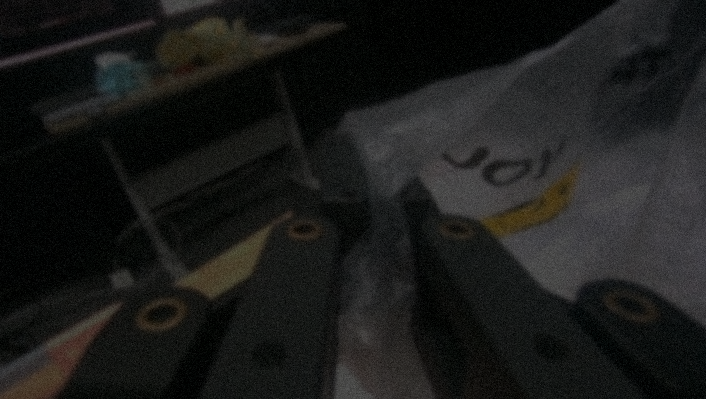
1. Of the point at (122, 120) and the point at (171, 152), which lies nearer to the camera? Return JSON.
{"answer": "point at (122, 120)"}
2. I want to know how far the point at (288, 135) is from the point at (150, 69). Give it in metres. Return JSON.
{"answer_m": 0.72}
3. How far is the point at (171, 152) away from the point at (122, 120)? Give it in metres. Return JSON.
{"answer_m": 0.63}
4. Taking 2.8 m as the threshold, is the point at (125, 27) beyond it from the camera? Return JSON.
{"answer": false}
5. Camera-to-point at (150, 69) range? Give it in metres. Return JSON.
{"answer_m": 1.26}
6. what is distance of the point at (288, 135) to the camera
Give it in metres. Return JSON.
{"answer_m": 1.89}
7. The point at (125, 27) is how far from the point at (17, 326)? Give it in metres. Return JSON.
{"answer_m": 1.16}
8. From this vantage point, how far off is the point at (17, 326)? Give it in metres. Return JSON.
{"answer_m": 1.46}
